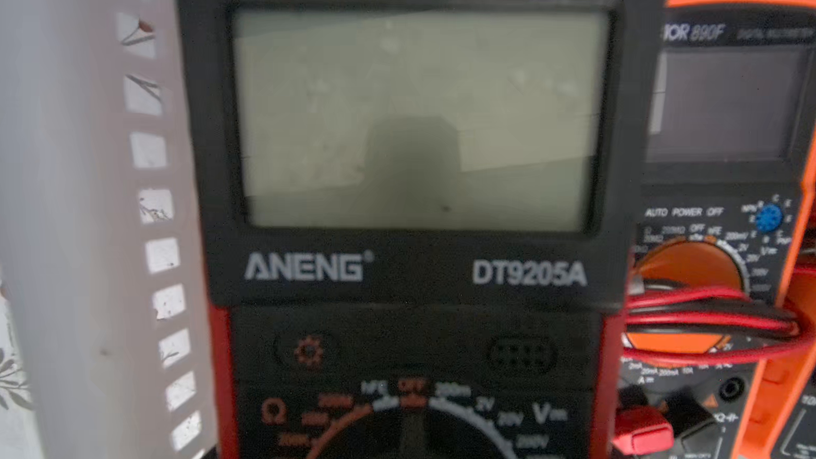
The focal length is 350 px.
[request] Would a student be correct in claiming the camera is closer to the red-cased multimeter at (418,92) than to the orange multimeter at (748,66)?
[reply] yes
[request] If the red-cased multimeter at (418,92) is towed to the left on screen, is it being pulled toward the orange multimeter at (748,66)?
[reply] no
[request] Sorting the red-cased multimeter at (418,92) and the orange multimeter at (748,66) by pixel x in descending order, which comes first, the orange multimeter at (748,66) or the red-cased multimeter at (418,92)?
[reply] the orange multimeter
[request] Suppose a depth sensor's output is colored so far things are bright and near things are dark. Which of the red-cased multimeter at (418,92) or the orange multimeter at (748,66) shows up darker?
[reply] the red-cased multimeter
